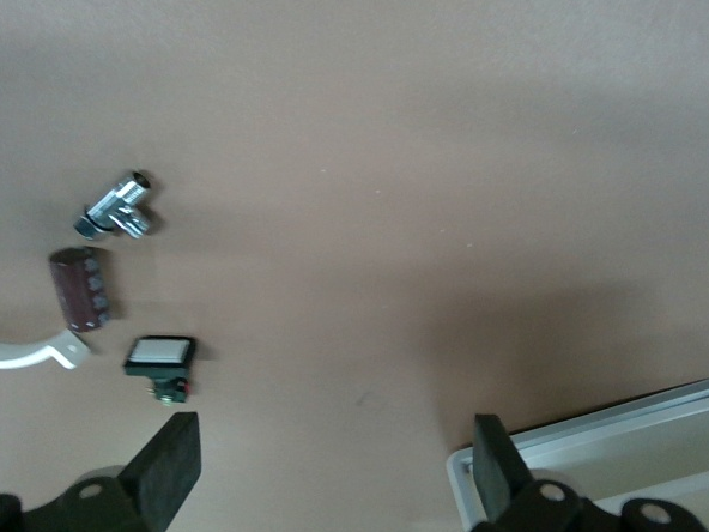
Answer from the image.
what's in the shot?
A shiny metal tee-shaped fitting, a dark brown cylinder, a curved white plastic piece, a small dark switch-like part, part of a pale bin and the black gripper fingers.
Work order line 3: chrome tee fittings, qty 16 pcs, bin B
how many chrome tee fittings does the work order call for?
16 pcs
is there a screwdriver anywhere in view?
No, no screwdriver in view.
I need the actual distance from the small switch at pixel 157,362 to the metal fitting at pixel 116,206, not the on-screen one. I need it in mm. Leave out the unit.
128
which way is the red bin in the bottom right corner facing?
The bin in that corner is white or pale grey rather than red, with its open side up toward the camera.
